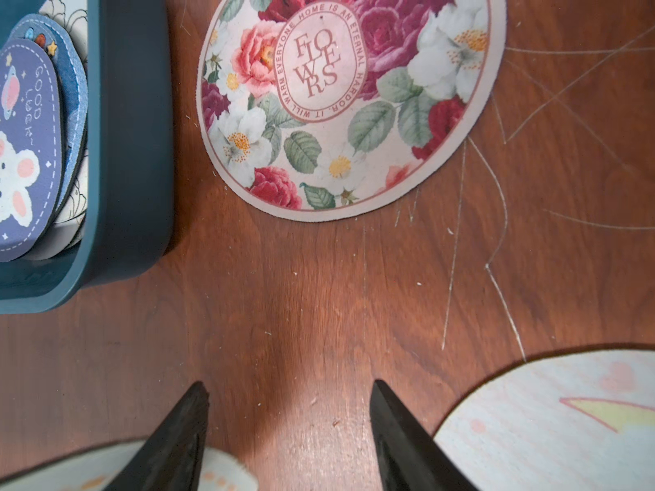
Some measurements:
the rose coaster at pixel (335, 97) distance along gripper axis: 114 millimeters
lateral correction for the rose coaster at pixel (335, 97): Right
